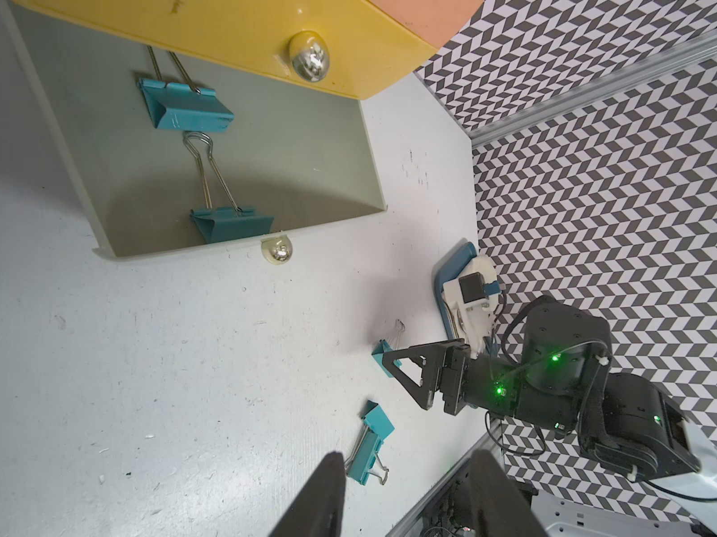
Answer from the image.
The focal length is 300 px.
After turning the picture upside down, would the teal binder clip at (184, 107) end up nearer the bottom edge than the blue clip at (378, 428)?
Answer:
Yes
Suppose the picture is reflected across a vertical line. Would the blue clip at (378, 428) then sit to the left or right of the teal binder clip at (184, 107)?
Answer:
Left
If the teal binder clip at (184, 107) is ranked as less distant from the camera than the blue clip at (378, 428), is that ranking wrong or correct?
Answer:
Correct
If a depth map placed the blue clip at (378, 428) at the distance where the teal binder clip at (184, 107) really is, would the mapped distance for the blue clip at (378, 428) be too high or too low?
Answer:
Too low
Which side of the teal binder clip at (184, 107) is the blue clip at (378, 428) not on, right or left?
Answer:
Left
